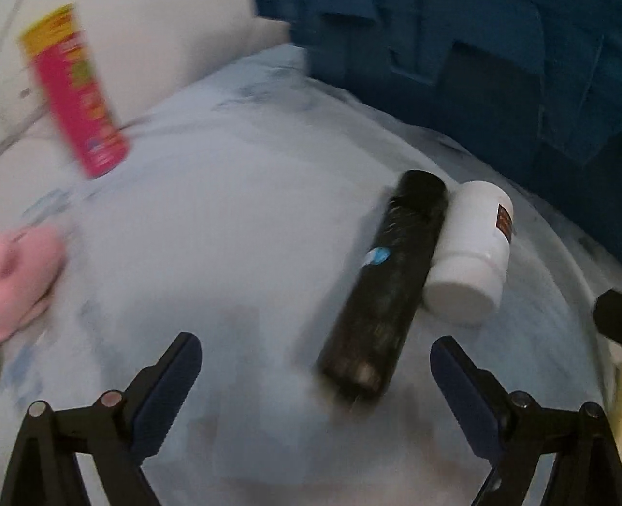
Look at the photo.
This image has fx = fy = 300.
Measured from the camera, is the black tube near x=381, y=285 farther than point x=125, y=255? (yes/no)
no
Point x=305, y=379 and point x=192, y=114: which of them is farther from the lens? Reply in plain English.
Point x=192, y=114, by depth.
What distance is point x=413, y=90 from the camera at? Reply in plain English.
Its depth is about 223 millimeters.
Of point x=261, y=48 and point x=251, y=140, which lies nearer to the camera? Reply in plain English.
Pretty sure it's point x=251, y=140.
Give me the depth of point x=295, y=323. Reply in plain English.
I'd say 165 millimeters.
